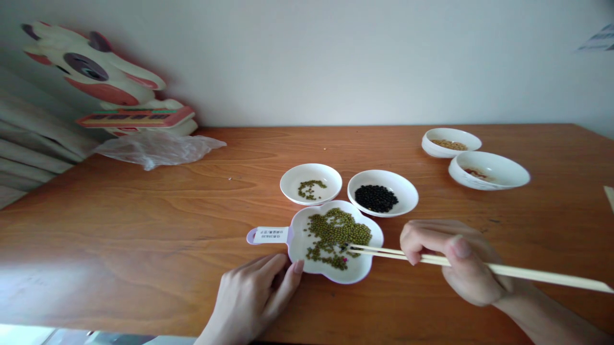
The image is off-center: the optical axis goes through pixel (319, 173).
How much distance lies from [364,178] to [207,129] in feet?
1.894

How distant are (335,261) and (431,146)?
384 mm

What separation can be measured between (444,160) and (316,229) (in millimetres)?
389

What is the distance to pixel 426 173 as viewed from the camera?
35.7cm

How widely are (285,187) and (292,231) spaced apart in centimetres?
10.7

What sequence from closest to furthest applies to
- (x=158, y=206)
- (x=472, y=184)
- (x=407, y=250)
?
(x=407, y=250) → (x=472, y=184) → (x=158, y=206)

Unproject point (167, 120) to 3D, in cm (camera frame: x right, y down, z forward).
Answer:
(-40.7, -18.7, 39.9)

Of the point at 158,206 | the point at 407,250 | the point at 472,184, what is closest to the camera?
the point at 407,250

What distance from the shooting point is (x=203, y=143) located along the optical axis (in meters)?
0.422

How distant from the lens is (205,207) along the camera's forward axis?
1.030 feet

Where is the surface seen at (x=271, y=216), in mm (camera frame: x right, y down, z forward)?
(-94, 115, 295)

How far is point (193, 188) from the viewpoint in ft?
1.148

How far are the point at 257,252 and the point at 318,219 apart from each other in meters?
0.123

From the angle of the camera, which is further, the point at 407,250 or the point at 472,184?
the point at 472,184

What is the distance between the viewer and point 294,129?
508mm

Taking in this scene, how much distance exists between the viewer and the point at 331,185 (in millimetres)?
308

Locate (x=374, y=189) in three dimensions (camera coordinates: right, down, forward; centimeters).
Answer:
(11.7, 4.6, 31.0)

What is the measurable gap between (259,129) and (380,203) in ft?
1.603

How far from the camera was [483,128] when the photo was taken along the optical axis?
43.9 centimetres

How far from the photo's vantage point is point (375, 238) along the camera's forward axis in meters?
0.240

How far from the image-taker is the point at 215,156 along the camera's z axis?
0.422m

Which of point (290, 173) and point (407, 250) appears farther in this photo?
point (290, 173)
